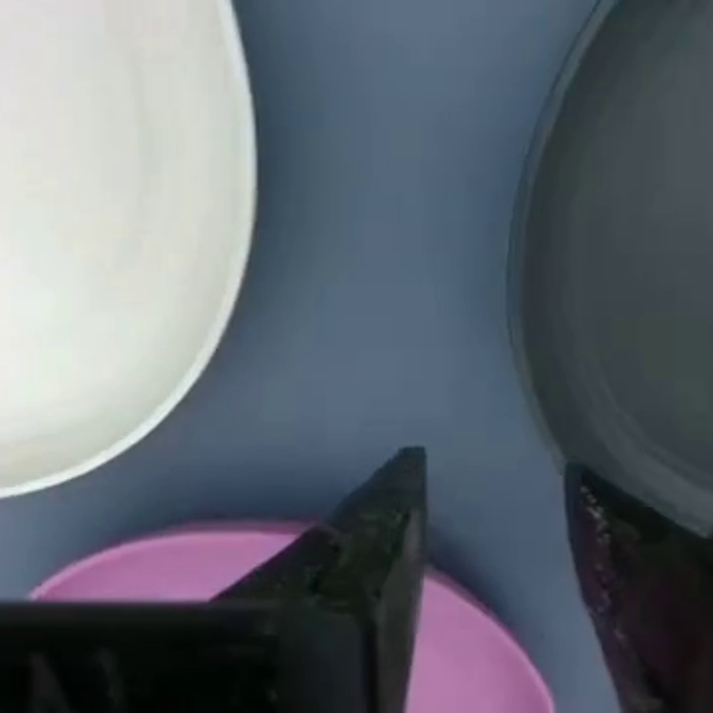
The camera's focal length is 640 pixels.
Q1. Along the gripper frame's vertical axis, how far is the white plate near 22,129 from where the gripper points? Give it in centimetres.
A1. Go 5.4 centimetres up.

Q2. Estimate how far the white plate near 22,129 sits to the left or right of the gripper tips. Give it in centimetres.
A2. It comes to 10.9 centimetres to the left.

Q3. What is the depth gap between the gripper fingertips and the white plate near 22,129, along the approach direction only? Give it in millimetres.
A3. Approximately 70 millimetres.

